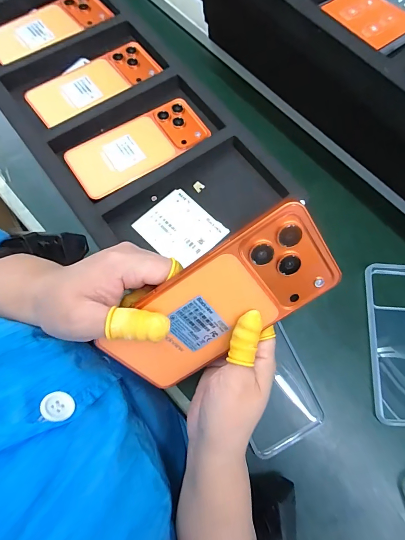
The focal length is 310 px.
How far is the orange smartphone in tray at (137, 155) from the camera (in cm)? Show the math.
Opposite edges: (75, 178), (195, 113)
True size ~ 16.4 cm
Size in the image = sqrt((195 - 75)**2 + (178 - 113)**2) = 136 px
Depth = focal length * true size / size in the image = 310 * 16.4 / 136 = 37.4 cm
